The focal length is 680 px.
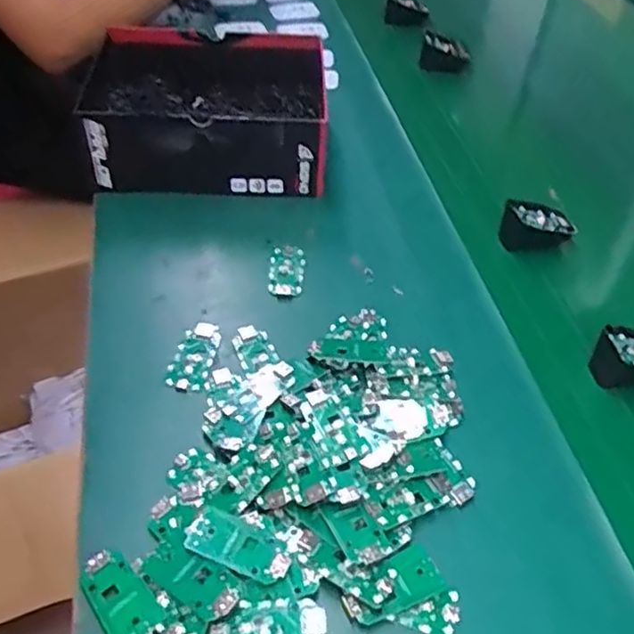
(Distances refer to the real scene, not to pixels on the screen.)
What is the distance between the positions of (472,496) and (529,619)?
83 mm

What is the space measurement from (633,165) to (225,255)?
3.889 feet

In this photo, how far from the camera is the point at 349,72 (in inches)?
34.94

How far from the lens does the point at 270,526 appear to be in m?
0.43

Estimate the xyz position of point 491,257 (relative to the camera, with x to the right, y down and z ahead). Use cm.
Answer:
(17.7, -6.0, 68.6)

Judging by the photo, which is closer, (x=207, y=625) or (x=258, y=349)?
(x=207, y=625)

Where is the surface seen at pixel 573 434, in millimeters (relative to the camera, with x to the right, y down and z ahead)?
(213, 97, 563)

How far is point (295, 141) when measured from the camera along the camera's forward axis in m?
0.66

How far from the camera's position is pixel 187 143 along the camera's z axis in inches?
26.81

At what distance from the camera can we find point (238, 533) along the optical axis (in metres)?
0.42

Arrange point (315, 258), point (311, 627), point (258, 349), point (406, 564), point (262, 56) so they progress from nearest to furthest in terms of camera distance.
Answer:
point (311, 627) → point (406, 564) → point (258, 349) → point (315, 258) → point (262, 56)

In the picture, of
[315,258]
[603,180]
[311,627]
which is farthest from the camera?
[603,180]

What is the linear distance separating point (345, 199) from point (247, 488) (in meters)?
0.36

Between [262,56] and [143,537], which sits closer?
[143,537]

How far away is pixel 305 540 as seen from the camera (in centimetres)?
43.2

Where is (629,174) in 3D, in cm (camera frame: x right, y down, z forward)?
(69.2, -31.4, 150.1)

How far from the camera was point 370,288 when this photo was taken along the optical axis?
0.61 meters

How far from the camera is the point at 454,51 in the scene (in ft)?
3.09

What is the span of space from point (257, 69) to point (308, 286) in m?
0.30

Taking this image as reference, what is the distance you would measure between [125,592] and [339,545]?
134 mm

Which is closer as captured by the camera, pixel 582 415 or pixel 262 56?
pixel 582 415

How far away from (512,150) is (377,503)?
52.85 inches

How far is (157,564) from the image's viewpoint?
0.41m
